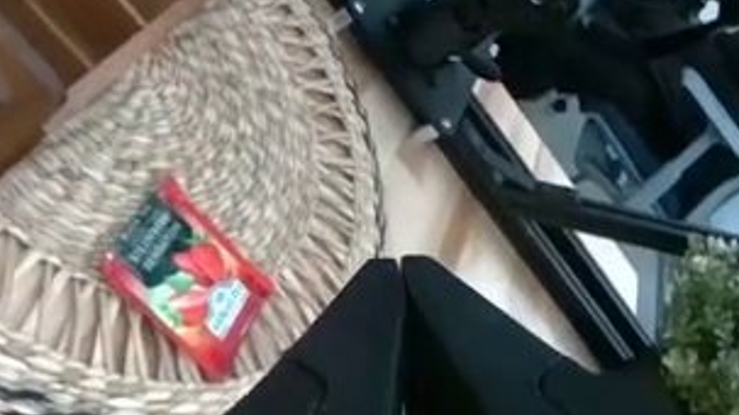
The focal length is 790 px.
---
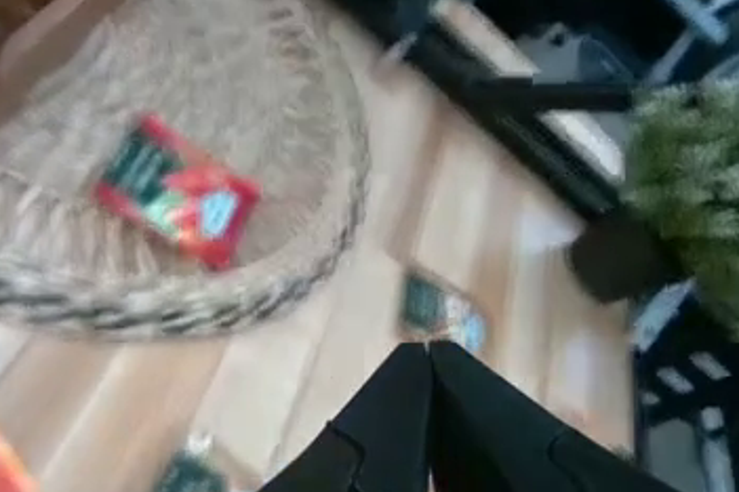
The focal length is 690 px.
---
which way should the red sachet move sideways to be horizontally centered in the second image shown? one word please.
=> right
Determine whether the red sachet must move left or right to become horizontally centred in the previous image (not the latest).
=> right
